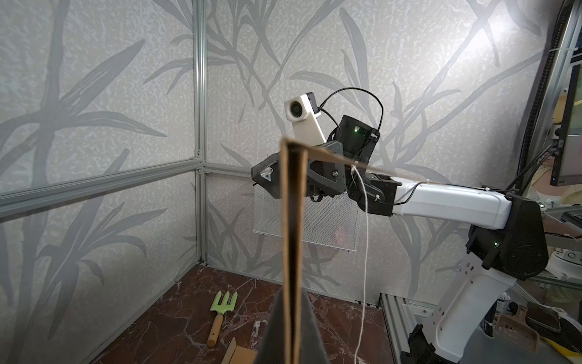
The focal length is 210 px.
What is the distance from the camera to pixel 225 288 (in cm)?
75.7

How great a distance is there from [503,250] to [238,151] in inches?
29.62

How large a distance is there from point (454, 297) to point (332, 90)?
59.5 cm

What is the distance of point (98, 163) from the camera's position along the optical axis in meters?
0.506

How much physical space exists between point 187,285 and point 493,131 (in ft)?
3.520

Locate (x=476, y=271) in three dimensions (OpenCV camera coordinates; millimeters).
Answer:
(340, 154, 393)

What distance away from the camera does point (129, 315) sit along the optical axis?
0.625 meters

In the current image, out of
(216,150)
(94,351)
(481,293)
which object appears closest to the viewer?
(481,293)

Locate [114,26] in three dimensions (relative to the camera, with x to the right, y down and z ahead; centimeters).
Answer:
(-41.4, -34.1, 49.5)

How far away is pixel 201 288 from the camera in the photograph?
0.747 m

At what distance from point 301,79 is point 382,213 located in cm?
52.1

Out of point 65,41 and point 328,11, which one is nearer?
point 65,41

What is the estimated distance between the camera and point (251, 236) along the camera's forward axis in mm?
879

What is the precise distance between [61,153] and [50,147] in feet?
0.066

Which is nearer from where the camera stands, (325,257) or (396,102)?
(396,102)

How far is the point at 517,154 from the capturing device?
617 millimetres

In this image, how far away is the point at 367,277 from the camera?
79.5 centimetres

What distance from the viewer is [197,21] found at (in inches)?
28.71

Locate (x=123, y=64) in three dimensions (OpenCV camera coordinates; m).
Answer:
(-0.417, -0.274, 0.528)

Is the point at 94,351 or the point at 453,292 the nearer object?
the point at 453,292

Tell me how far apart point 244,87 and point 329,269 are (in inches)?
27.79

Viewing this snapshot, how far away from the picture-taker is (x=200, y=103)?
0.789 metres

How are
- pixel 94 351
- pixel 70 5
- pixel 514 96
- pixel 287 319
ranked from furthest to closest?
pixel 514 96 → pixel 94 351 → pixel 70 5 → pixel 287 319
